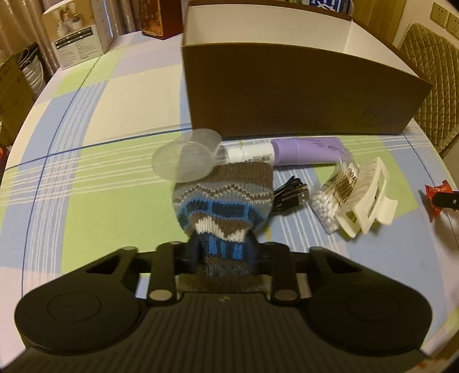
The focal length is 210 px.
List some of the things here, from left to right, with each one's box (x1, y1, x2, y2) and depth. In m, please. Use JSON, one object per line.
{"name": "brown cardboard box", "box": [139, 0, 183, 40], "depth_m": 0.372}
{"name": "brown cardboard box", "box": [182, 0, 432, 137], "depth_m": 0.170}
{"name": "purple tube", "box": [271, 137, 350, 166], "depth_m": 0.213}
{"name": "black USB cable", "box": [271, 176, 309, 214], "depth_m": 0.187}
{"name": "cotton swab pack", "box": [309, 161, 358, 234], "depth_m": 0.184}
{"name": "cotton swab pack", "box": [335, 157, 398, 238], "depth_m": 0.159}

